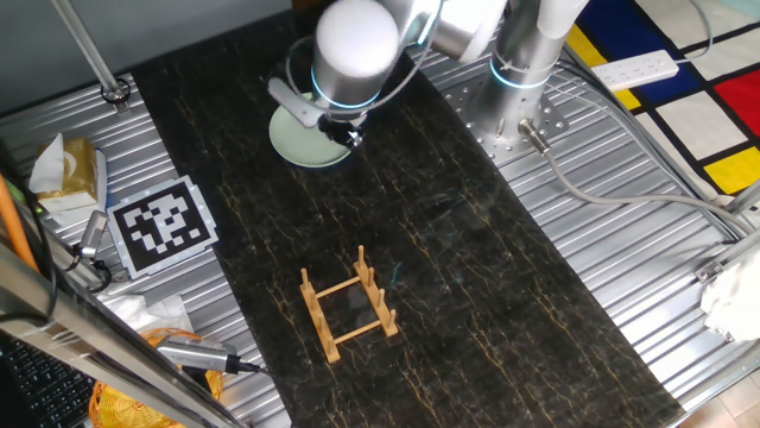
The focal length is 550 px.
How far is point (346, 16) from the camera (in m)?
0.600
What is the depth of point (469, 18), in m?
0.686
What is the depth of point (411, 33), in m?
0.667
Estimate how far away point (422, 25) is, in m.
0.681
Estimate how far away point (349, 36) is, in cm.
59.8
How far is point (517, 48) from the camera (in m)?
1.004
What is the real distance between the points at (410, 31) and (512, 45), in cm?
41.5
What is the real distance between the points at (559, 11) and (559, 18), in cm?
2.1
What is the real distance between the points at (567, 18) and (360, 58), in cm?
49.7
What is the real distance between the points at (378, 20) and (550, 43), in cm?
49.1
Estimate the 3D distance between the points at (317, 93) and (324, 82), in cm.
7.2
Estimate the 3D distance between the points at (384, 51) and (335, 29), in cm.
5.8
